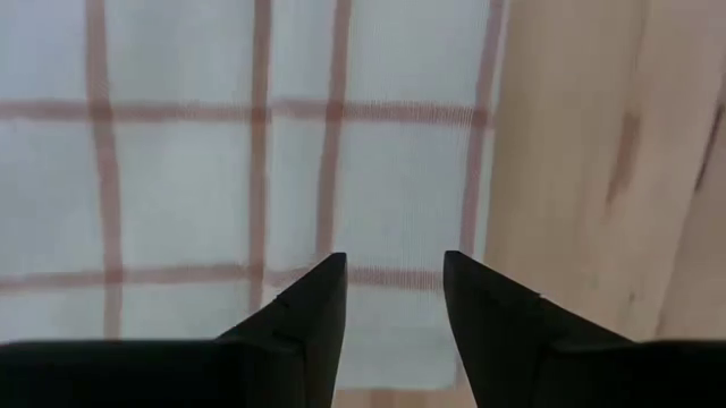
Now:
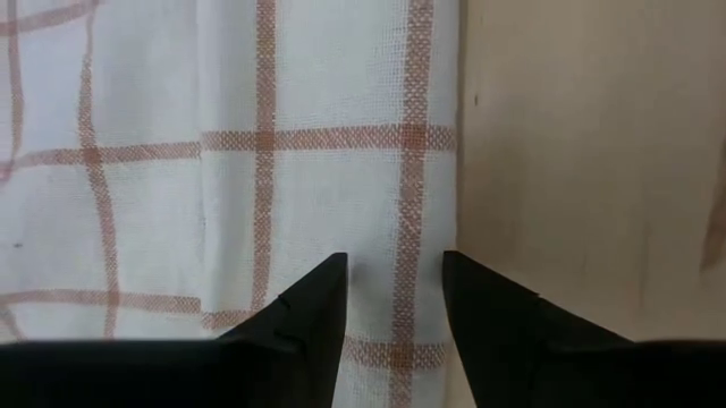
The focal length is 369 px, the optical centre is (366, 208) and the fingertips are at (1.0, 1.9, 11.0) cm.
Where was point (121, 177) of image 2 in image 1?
[139, 139]
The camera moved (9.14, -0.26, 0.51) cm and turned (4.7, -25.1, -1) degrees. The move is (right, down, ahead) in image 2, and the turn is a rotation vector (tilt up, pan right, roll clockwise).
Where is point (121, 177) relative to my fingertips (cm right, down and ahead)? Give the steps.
Match in image 1: (139, 139)
Lens distortion: small
Corrected for the turn = (139, 139) rotated by (-4.7, 25.1, 1) degrees = (326, 176)
Shift in x = 326 - 121 = 205 px
Pixels from centre = 326 - 366 = -40 px
Depth = (focal length * move right - pixels from centre * move ahead) / shift = (369 * 9.14 - (-40) * 0.51) / 205 = (3372.66 - (-20.4)) / 205 = 3393.06 / 205 = 16.6 cm
Right of the camera = (x - centre x) * depth / focal length = (121 - 366) * 16.6 / 369 = -11.0 cm
Down from the camera = (y - centre y) * depth / focal length = (177 - 208) * 16.6 / 369 = -1.4 cm
From the fingertips = (right, down, depth) - fingertips = (-11.0, -1.4, 16.6) - (1.0, 1.9, 11.0) = (-12.0, -3.3, 5.6) cm
Between the fingers? no
